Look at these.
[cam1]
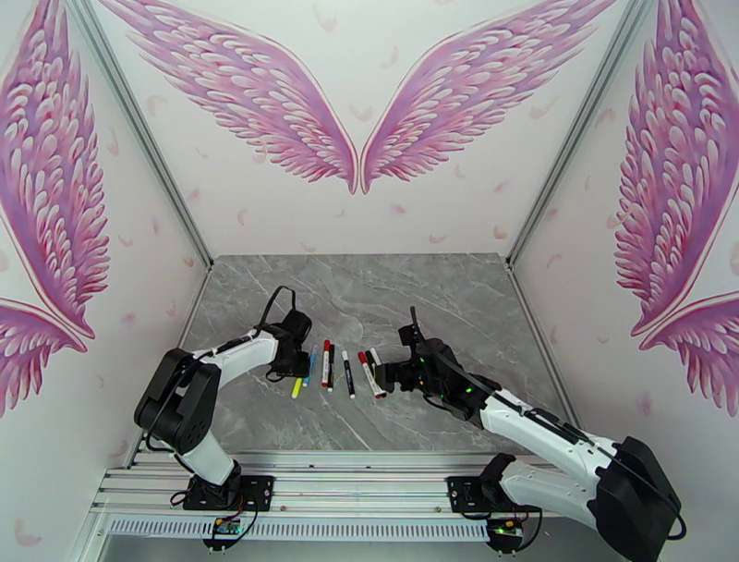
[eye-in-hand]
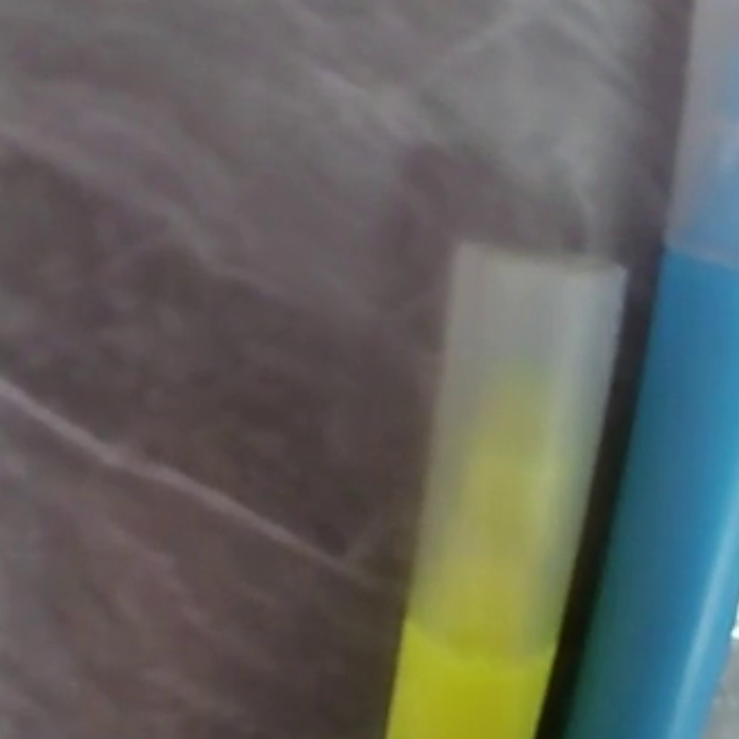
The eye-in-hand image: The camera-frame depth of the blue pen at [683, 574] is 0.084 m.
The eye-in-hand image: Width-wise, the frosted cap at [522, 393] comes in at 0.014 m.
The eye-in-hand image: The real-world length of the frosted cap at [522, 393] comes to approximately 0.035 m.
